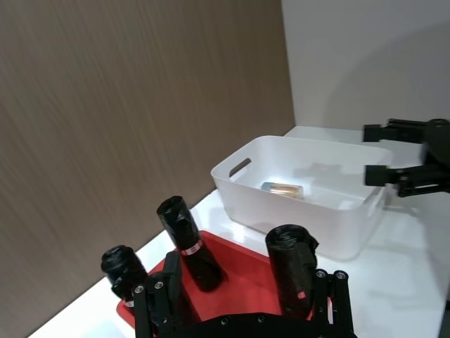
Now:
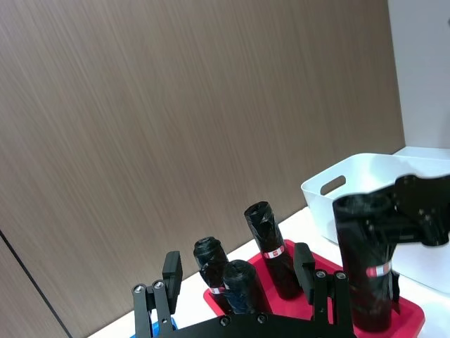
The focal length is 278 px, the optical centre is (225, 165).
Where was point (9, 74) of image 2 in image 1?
out of view
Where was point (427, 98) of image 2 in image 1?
[313, 82]
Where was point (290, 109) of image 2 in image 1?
[195, 91]
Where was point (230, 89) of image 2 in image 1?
[128, 66]
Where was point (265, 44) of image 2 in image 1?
[165, 17]
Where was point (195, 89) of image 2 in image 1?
[83, 65]
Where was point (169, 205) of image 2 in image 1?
[61, 208]
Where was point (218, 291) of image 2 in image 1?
[135, 304]
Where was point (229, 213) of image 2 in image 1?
[136, 206]
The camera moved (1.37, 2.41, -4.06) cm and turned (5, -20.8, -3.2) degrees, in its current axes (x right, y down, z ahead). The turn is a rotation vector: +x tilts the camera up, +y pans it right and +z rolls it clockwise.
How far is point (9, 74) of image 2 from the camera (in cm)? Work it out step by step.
In image 1: out of view, so can't triangulate
Depth by eye ~ 42.6 cm
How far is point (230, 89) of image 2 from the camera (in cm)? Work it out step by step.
In image 1: (128, 66)
Lens distortion: small
With the camera's turn undone = (128, 66) rotated by (-5, 20.8, 3.2) degrees = (238, 95)
Parallax in x = 238 - 230 = 8 px, too small to triangulate
Depth by eye ~ 58.9 cm
